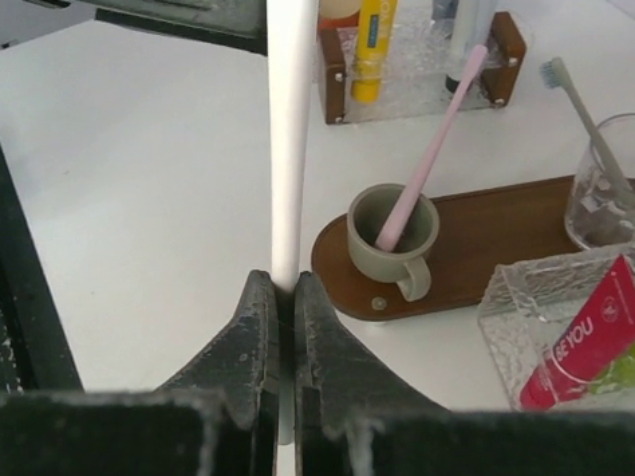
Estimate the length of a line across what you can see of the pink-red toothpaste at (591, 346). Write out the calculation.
Physical span ≈ 3.2 cm
Edges: (567, 328), (612, 361)
Span in the image = √((612 - 567)² + (361 - 328)²) = 56 px
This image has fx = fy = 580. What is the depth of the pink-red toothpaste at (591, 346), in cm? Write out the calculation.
Distance = focal length × physical span / span in the image = 580 × 3.2 / 56 = 33.1 cm
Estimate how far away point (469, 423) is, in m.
0.033
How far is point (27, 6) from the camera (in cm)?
73.7
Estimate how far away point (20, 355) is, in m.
0.458
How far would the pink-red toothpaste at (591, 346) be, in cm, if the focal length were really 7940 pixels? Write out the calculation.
Distance = focal length × physical span / span in the image = 7940 × 3.2 / 56 = 453.7 cm
